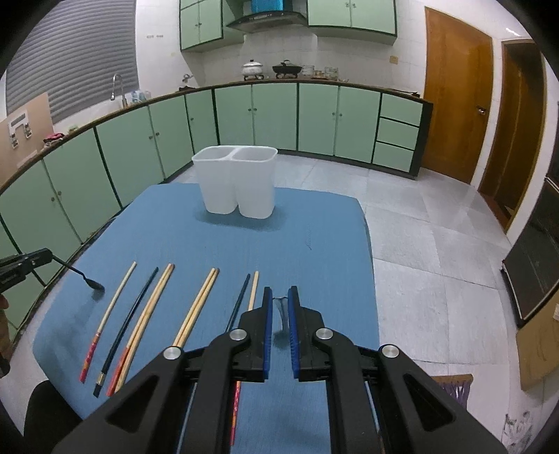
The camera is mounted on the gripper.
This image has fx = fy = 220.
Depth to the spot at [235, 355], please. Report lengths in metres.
0.073 m

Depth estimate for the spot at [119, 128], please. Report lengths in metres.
1.079 m

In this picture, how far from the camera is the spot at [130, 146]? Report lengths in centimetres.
123.0 cm

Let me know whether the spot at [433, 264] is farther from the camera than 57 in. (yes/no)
no

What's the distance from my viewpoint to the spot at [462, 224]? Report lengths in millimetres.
1230 mm

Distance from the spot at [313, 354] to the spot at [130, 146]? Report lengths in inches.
70.5 in

